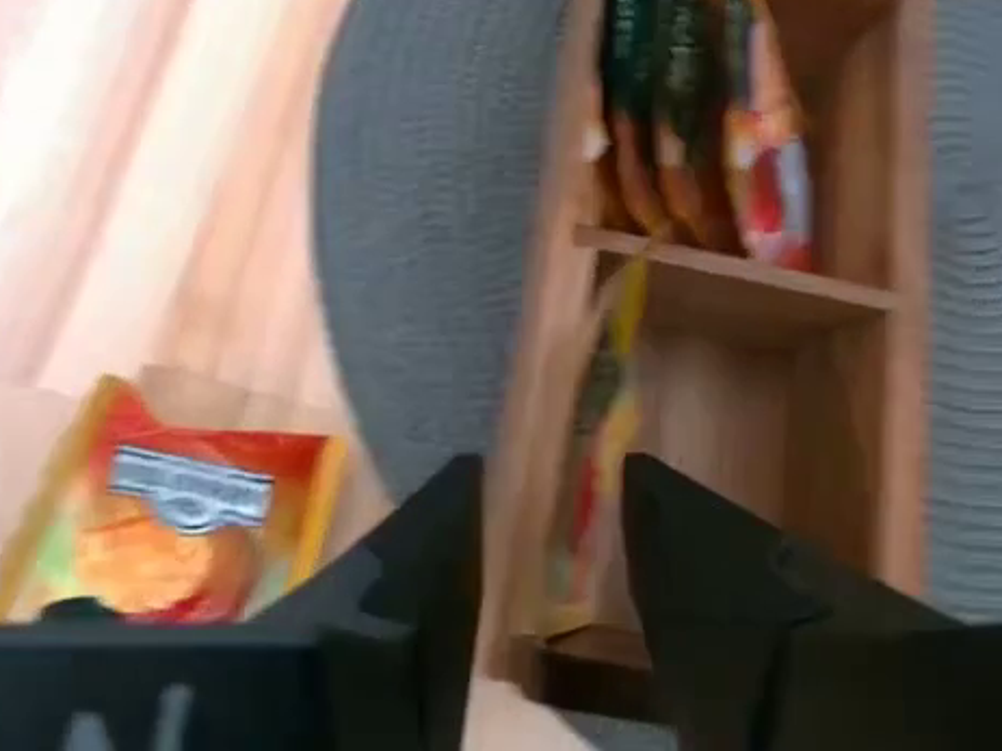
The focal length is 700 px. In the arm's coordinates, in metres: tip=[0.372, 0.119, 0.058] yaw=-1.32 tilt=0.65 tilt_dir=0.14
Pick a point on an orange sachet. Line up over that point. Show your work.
Orange sachet: pixel (594, 436)
Spot straight below the gripper: (546, 497)
Gap right in the picture ≈ 0.009 m
Gap up in the picture ≈ 0.011 m
Picture right, in the arm's axes = (cos(yaw), sin(yaw)) = (cos(-1.32), sin(-1.32)) = (0.248, -0.969)
Picture up, in the arm's axes = (-sin(yaw), cos(yaw)) = (0.969, 0.248)
Move = gap right × picture right + gap up × picture up = 0.009 × (0.248, -0.969) + 0.011 × (0.969, 0.248) = (0.013, -0.006) m
New position = tip + move = (0.372, 0.119) + (0.013, -0.006) = (0.385, 0.113) m
Distance to move = √(0.013² + (-0.006)²) = 0.014 m
Already lined up (within 0.02 m)? 0.014 < 0.02, so yes
